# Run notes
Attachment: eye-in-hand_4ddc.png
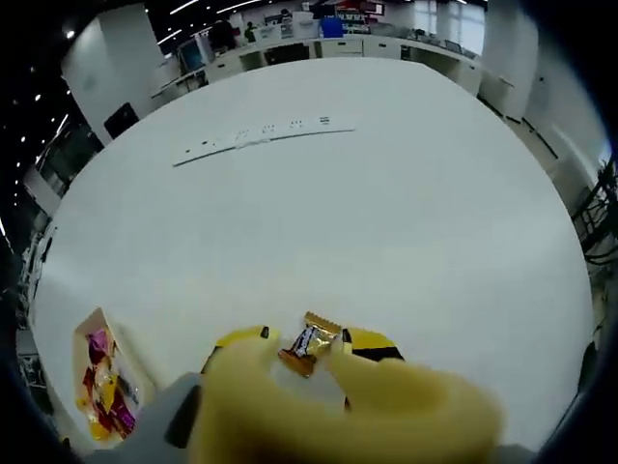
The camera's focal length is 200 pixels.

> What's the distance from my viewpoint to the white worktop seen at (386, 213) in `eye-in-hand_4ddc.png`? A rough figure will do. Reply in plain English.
175 mm from the camera.
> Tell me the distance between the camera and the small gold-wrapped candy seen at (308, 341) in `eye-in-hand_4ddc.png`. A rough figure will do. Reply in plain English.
123 mm or so.
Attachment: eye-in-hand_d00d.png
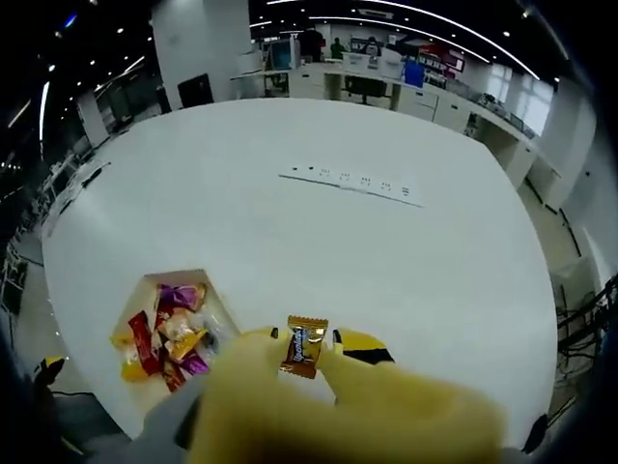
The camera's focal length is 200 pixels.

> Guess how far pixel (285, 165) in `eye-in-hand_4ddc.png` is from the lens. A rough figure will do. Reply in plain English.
About 224 mm from the camera.
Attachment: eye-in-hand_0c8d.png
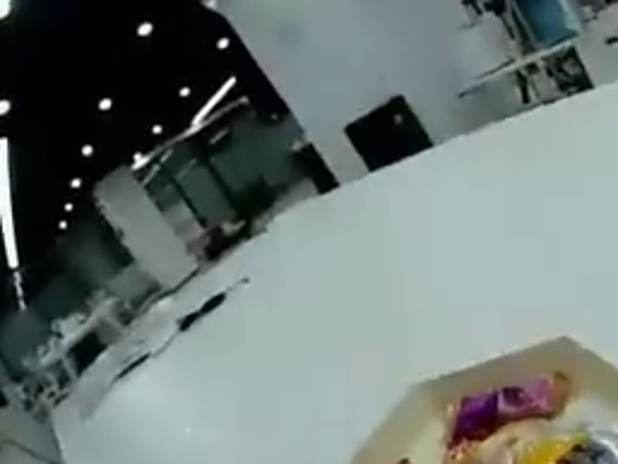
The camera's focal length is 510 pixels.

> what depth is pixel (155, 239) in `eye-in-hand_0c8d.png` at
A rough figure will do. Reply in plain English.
Pixel (155, 239) in `eye-in-hand_0c8d.png` sits about 6650 mm away.
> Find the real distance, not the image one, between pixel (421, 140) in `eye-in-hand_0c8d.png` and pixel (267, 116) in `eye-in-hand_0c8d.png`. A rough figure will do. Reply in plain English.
That's roughly 1616 mm.
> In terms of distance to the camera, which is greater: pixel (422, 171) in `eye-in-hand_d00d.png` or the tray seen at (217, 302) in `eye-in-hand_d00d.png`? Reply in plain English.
That would be pixel (422, 171) in `eye-in-hand_d00d.png`.
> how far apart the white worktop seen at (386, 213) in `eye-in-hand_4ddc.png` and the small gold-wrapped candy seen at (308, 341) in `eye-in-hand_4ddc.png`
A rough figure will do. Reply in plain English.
Around 127 mm, point to point.
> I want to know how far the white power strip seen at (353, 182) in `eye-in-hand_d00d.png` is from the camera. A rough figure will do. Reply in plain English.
Looks like 379 mm.
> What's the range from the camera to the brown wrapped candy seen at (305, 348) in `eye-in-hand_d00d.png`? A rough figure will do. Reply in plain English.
Estimated at 112 mm.
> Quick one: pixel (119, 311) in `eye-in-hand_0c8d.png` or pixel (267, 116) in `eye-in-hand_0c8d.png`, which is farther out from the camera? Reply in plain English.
Farther: pixel (119, 311) in `eye-in-hand_0c8d.png`
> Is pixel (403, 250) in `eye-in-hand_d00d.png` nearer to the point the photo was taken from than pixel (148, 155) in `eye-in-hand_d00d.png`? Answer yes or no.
Yes.
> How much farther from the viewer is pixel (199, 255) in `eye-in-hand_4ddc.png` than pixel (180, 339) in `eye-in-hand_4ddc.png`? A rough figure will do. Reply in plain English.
Pixel (199, 255) in `eye-in-hand_4ddc.png` sits 40 mm further back.
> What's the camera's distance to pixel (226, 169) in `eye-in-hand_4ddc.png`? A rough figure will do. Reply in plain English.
Approximately 240 mm.
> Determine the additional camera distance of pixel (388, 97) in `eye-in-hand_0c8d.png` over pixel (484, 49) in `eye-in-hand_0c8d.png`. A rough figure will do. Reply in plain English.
Just about 479 mm.
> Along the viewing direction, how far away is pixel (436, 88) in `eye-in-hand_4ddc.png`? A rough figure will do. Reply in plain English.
Roughly 340 mm from the viewpoint.
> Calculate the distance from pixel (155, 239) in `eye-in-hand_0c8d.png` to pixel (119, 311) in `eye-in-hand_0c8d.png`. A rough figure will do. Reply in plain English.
Straight line: 1310 mm.
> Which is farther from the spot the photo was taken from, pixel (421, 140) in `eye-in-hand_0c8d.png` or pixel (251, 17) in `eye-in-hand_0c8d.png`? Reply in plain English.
I think pixel (251, 17) in `eye-in-hand_0c8d.png`.
